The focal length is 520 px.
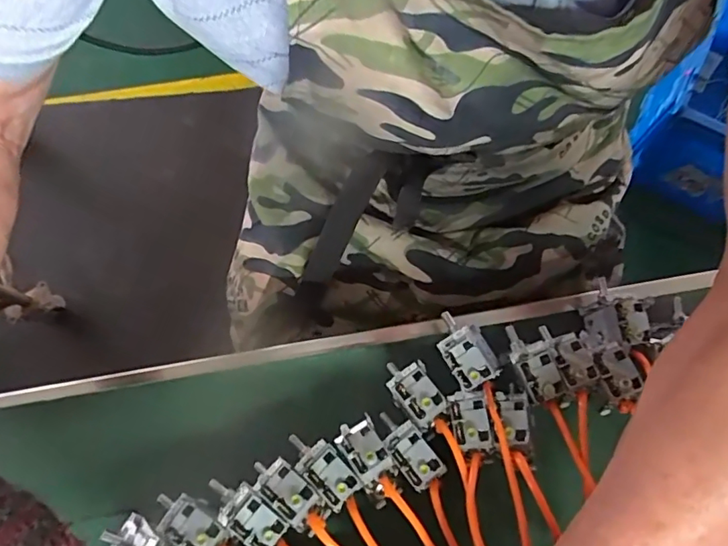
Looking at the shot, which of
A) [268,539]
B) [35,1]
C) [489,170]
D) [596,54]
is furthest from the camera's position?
[489,170]

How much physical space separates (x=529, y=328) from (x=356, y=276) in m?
0.17

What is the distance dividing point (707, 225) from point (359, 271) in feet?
3.09

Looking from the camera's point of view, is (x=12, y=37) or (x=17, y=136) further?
(x=17, y=136)

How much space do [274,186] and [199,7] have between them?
221 mm

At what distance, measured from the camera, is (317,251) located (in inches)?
17.77

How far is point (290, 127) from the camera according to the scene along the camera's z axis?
18.65 inches

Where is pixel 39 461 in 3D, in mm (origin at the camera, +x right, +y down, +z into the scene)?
(-220, 128, 364)

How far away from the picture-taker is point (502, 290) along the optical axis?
1.471ft

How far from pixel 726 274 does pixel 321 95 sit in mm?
249

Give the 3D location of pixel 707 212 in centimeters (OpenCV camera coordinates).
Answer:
(72.3, -12.6, 107.2)

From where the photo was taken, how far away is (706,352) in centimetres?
24.4

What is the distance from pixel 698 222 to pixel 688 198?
0.185ft

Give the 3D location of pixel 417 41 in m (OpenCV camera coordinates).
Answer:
(0.026, -0.112, 0.257)

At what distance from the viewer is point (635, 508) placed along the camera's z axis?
0.24 meters

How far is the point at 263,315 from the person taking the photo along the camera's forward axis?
495mm

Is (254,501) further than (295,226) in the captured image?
No

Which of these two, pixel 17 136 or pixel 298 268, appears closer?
pixel 17 136

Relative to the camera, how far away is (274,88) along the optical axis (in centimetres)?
34.8

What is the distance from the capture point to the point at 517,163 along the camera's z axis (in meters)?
0.42

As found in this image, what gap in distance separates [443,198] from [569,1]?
22.8cm

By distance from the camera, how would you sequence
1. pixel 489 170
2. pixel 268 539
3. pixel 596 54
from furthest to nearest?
pixel 489 170 → pixel 268 539 → pixel 596 54

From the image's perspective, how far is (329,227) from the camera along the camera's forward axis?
0.43 meters
